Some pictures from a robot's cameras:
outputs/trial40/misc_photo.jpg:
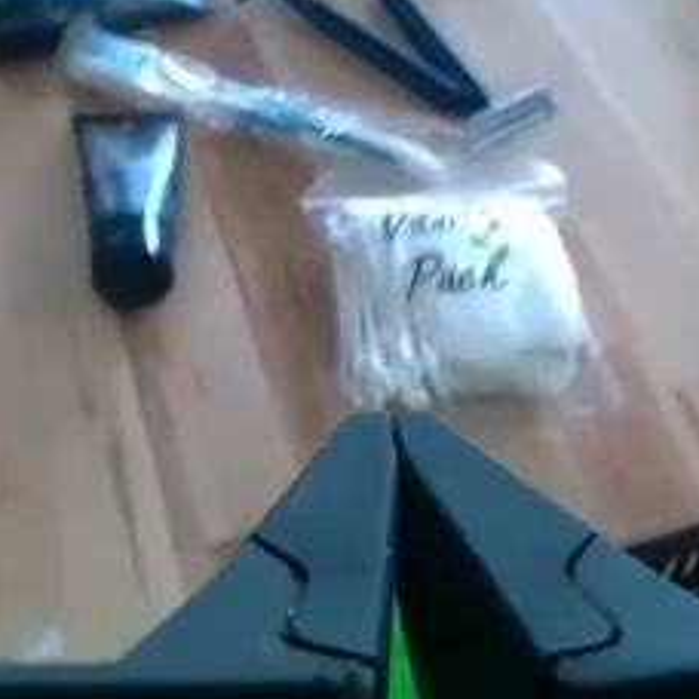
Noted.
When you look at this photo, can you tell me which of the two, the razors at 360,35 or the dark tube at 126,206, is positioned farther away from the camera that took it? razors
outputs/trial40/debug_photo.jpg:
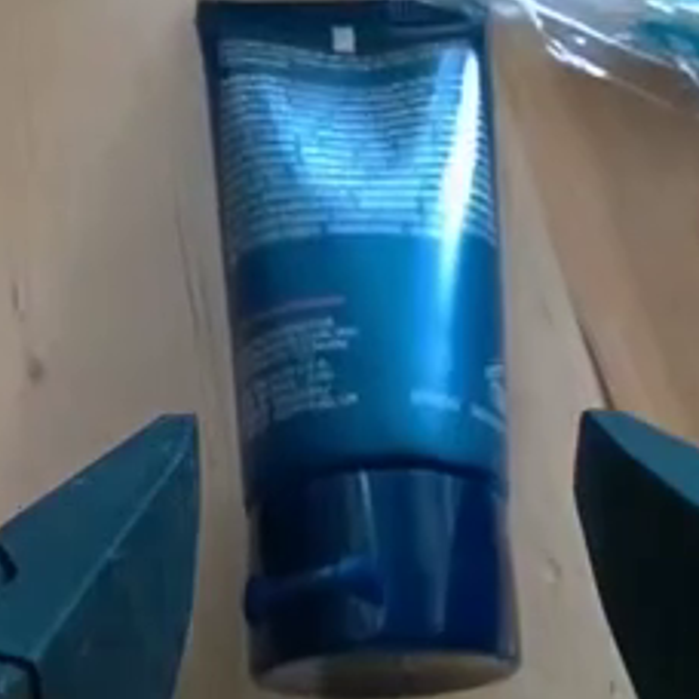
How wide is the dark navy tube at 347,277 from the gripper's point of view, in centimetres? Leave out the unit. 3.2
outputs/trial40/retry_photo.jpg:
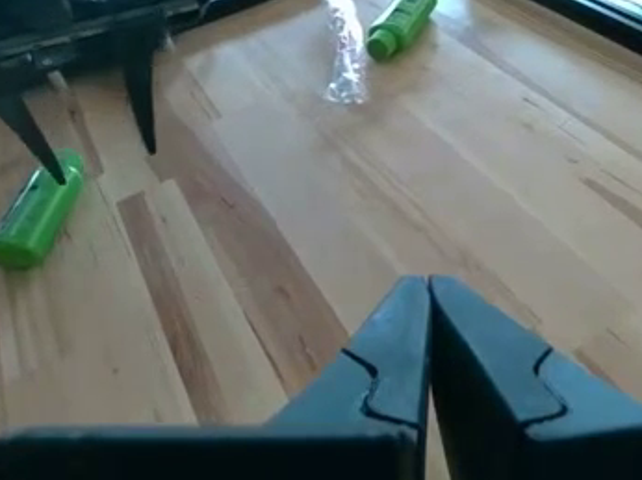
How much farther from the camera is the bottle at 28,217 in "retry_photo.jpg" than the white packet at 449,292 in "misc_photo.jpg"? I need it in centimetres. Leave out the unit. 5.8
